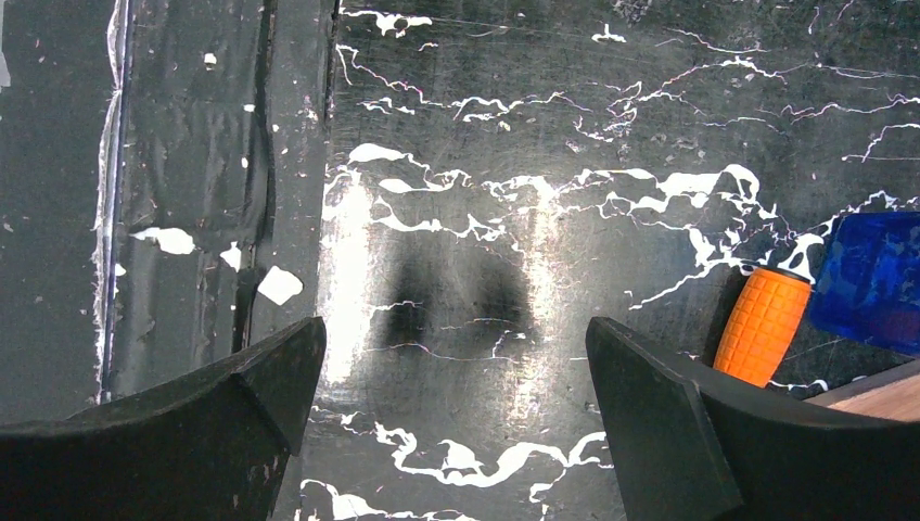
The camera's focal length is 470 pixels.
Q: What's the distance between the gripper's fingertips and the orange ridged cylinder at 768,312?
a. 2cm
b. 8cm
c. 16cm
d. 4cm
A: c. 16cm
